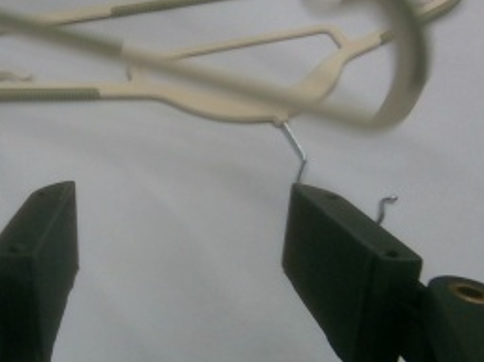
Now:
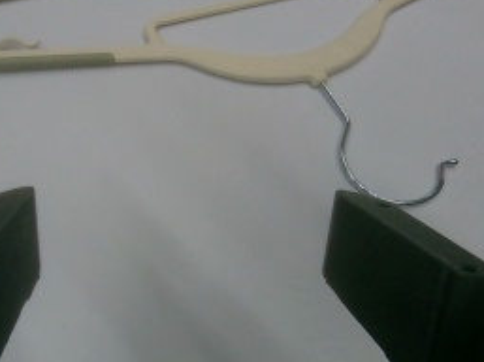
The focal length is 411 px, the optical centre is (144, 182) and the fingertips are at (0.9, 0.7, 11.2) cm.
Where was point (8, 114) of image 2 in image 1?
[1, 141]
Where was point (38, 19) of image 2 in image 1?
[31, 53]
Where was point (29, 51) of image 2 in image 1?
[22, 84]
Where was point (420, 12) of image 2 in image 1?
[374, 61]
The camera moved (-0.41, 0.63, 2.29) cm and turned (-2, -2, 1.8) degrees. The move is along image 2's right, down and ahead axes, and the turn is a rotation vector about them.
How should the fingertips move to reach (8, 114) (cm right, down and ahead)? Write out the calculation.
In image 1: (1, 141)
Lens distortion: small
With the camera's turn undone = (1, 141) rotated by (2, 2, -1.8) degrees = (15, 131)
Disparity in y = 131 − 114 = 17 px
Pixels from centre = 131 − 182 = -51 px
Depth = (focal length × move down − pixels from centre × move ahead) / disparity = (411 × 0.63 − (-51) × 2.29) / 17 = (258.93 − (-116.79)) / 17 = 375.72 / 17 = 22.1 cm
Right of the camera = (x − centre x) × depth / focal length = (8 − 144) × 22.1 / 411 = -7.3 cm
Down from the camera = (y − centre y) × depth / focal length = (114 − 182) × 22.1 / 411 = -3.7 cm
From the fingertips = (right, down, depth) − fingertips = (-7.3, -3.7, 22.1) − (0.9, 0.7, 11.2) = (-8.2, -4.4, 10.9) cm
Between the fingers? no
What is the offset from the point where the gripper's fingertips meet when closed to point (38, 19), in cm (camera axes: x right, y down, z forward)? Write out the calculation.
In image 1: (31, 53)
Lens distortion: small
With the camera's turn undone = (31, 53) rotated by (2, 2, -1.8) degrees = (41, 42)
Disparity in y = 42 − 19 = 23 px
Pixels from centre = 42 − 182 = -140 px
Depth = (focal length × move down − pixels from centre × move ahead) / disparity = (411 × 0.63 − (-140) × 2.29) / 23 = (258.93 − (-320.6)) / 23 = 579.53 / 23 = 25.2 cm
Right of the camera = (x − centre x) × depth / focal length = (38 − 144) × 25.2 / 411 = -6.5 cm
Down from the camera = (y − centre y) × depth / focal length = (19 − 182) × 25.2 / 411 = -10.0 cm
From the fingertips = (right, down, depth) − fingertips = (-6.5, -10.0, 25.2) − (0.9, 0.7, 11.2) = (-7.4, -10.7, 14.0) cm
Between the fingers? no
